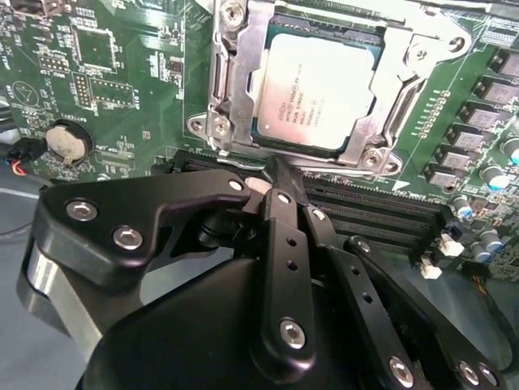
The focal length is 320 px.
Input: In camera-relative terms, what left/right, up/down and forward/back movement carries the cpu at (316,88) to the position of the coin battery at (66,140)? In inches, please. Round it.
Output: Left by 5in; down by 1in; forward by 1in
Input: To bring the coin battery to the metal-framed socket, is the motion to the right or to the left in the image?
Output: Right
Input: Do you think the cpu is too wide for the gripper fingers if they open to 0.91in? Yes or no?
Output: Yes
